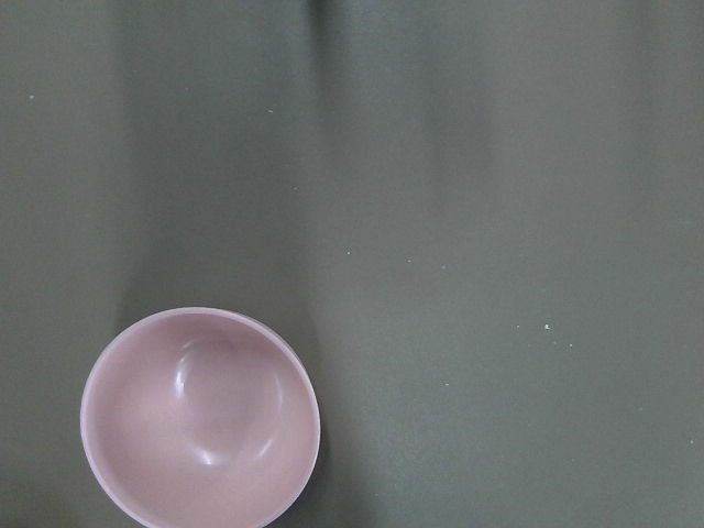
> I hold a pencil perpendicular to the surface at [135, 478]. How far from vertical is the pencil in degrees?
67
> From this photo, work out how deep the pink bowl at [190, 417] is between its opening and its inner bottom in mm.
48
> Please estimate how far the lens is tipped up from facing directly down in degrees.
6
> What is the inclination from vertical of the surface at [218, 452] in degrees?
75
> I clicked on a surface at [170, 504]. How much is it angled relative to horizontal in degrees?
70
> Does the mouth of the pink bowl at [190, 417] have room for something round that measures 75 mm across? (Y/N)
Y
